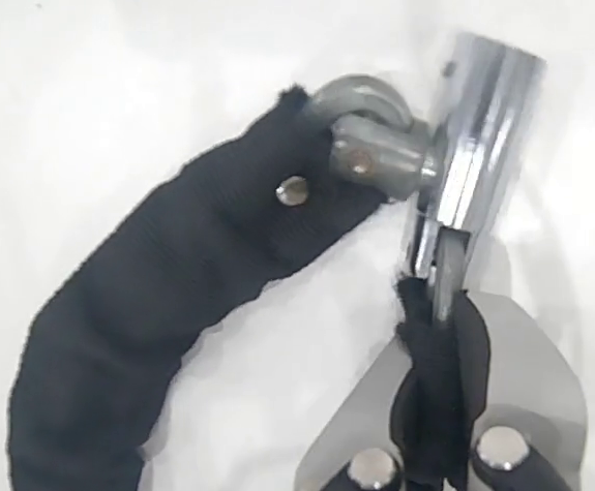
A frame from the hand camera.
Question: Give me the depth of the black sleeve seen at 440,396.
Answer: around 100 mm

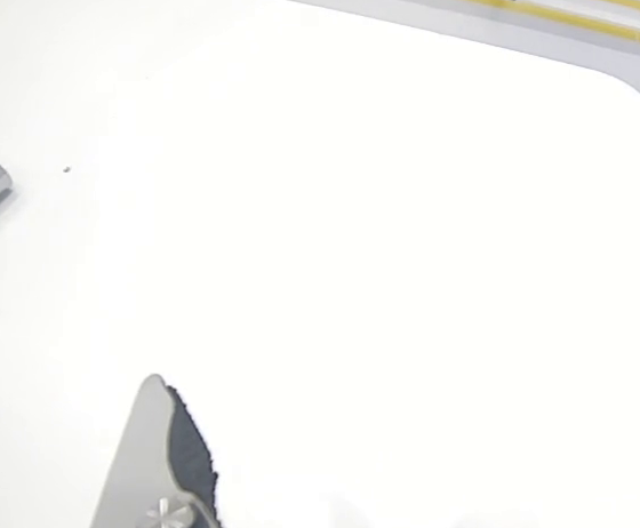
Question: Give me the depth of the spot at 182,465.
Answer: around 104 mm

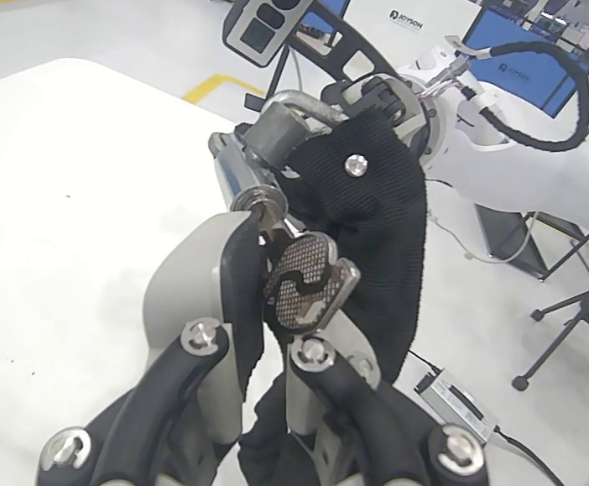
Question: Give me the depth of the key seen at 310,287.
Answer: around 110 mm

